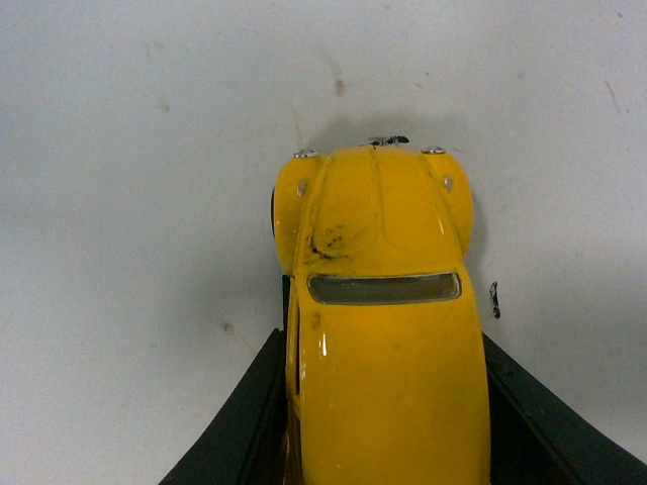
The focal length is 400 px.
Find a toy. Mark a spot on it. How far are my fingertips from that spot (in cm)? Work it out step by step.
Where the fingertips would meet: pixel (355, 337), depth ≈ 10.0 cm
Toy: pixel (380, 333), depth ≈ 7.7 cm
Ahead = object depth − fingertip depth = 7.7 − 10.0 = -2.3 cm
Right of the fingertips ≈ 0.3 cm
Down from the fingertips ≈ -0.6 cm
Straight-line distance = √(ahead² + right² + down²) = √((-2.3)² + 0.3² + (-0.6)²) = 2.4 cm
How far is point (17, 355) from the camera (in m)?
0.11
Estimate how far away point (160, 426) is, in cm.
10.5
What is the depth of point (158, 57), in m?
0.12
